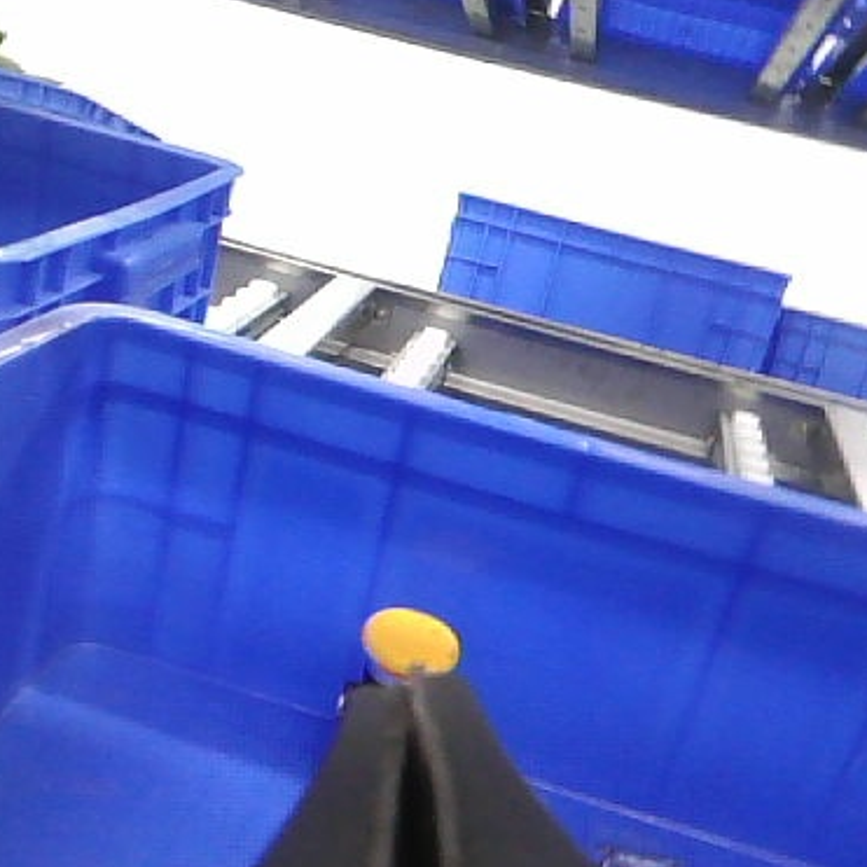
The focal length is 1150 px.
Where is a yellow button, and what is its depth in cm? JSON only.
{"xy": [407, 641], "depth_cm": 43.6}
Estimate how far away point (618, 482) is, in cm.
43.5
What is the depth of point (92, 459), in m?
0.479
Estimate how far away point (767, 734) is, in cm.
46.1
